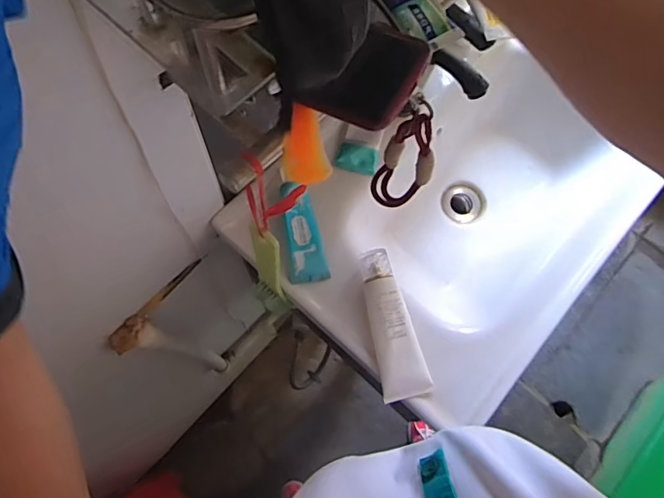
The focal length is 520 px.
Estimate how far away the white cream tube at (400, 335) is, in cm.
59.8
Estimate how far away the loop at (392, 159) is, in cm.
42.7
